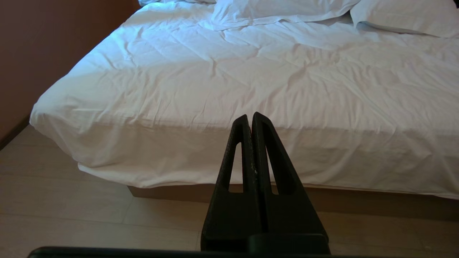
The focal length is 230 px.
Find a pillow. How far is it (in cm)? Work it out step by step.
Pixel: (236, 13)
Edges: (212, 15), (341, 15)
Size in pixels = 341 - 212 = 129 px
Physical size ≈ 59.8 cm
Distance from the camera = focal length * physical size / size in pixels = 230 * 59.8 / 129 = 106.6 cm
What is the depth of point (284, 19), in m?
1.081
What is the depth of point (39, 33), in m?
1.586
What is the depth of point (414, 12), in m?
0.919
